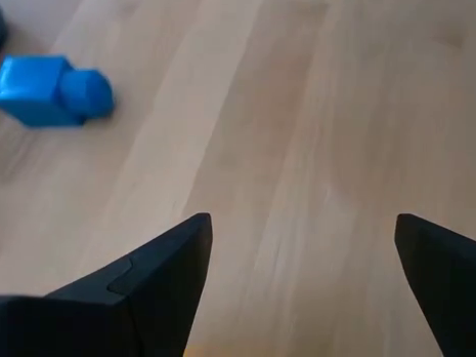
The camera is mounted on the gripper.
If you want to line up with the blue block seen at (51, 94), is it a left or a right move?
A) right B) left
B) left
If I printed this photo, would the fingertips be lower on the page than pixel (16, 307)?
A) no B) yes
A) no
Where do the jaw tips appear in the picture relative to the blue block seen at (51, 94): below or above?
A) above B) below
B) below
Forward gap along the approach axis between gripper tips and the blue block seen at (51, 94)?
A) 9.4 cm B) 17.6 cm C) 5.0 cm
A) 9.4 cm
